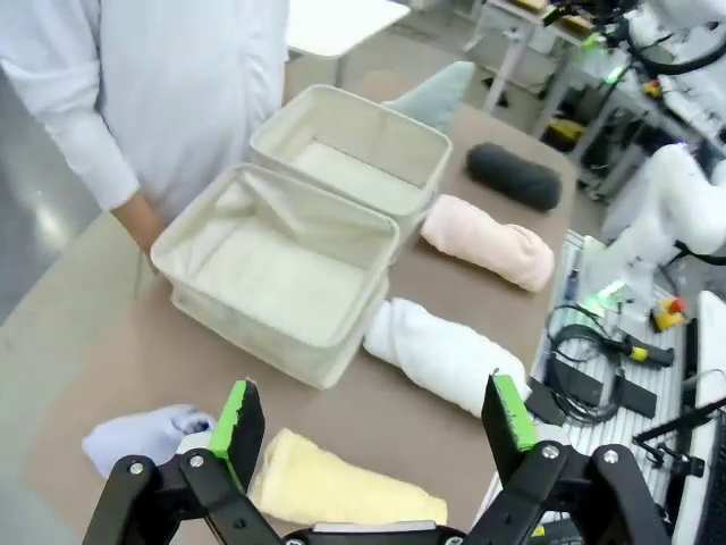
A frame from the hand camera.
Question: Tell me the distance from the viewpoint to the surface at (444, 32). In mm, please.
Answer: I'd estimate 3463mm.

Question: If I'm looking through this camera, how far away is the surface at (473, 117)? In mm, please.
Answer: Approximately 948mm.

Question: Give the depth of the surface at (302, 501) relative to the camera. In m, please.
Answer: About 0.417m from the camera.

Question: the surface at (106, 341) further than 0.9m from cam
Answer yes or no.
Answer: no

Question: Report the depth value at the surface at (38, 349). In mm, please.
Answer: Approximately 1298mm.

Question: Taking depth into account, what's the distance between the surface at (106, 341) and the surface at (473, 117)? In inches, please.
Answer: ~36.5in

